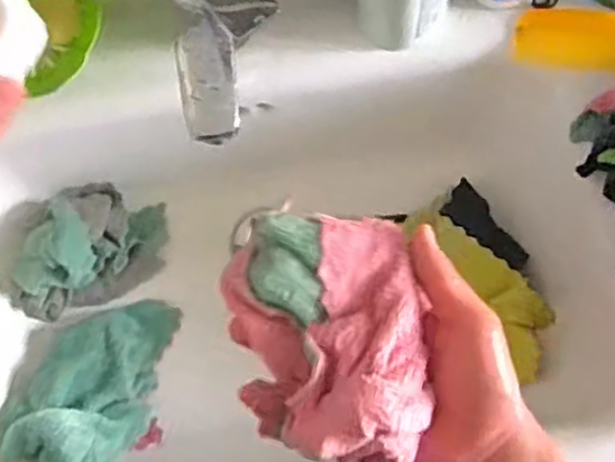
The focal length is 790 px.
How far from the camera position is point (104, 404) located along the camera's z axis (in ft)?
2.13

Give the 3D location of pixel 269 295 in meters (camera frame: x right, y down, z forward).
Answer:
(-0.018, 0.032, 0.415)

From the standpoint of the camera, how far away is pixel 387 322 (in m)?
0.41

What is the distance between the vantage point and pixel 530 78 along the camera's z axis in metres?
0.61

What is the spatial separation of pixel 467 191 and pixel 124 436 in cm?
33.9

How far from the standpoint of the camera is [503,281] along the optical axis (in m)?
0.62

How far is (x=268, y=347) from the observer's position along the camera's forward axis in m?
0.43

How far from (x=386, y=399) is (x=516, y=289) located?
26.1 cm

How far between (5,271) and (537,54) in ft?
1.54

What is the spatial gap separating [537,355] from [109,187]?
1.263ft

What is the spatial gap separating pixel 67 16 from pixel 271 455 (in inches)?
14.40

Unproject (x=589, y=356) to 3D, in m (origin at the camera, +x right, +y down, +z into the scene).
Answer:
(0.212, 0.093, 0.588)

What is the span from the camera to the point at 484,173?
2.232ft

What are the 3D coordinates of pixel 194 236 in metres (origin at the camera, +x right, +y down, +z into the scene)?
(-0.099, 0.003, 0.716)

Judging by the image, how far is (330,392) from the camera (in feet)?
1.35

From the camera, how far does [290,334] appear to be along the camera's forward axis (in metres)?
0.43

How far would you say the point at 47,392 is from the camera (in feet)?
2.10

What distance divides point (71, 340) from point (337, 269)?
0.32 metres
